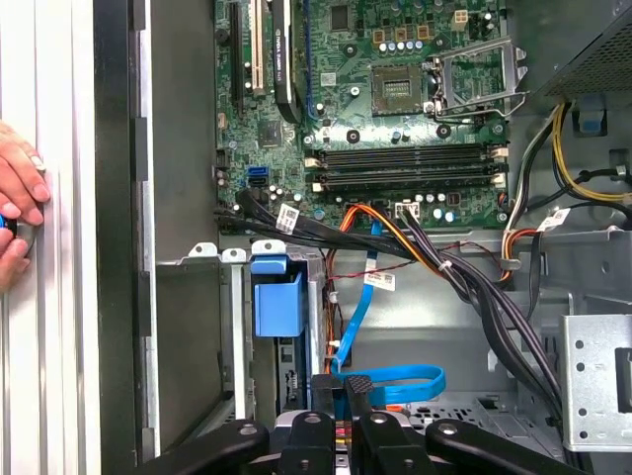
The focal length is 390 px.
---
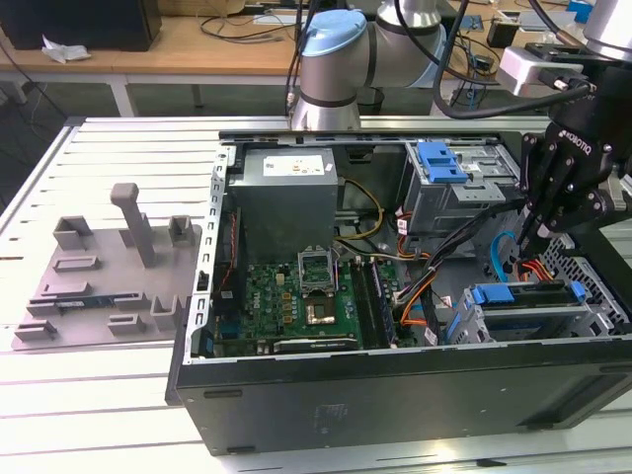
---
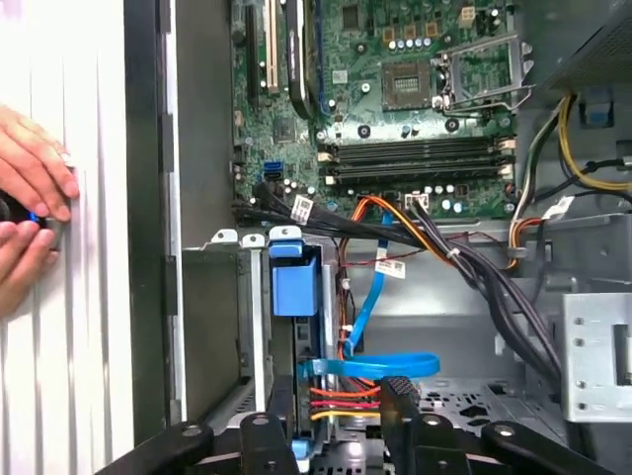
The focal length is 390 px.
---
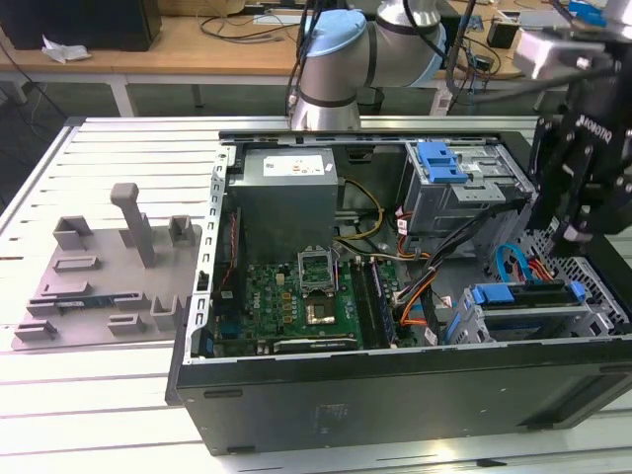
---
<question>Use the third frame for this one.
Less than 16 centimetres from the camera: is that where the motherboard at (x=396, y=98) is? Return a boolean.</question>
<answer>false</answer>
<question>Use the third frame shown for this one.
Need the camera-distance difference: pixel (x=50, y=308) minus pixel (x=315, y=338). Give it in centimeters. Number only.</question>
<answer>19.2</answer>
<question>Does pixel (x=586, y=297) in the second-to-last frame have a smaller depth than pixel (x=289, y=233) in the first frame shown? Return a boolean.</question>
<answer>true</answer>
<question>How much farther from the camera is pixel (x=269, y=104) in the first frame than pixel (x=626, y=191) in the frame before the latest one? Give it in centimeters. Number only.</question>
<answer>6.3</answer>
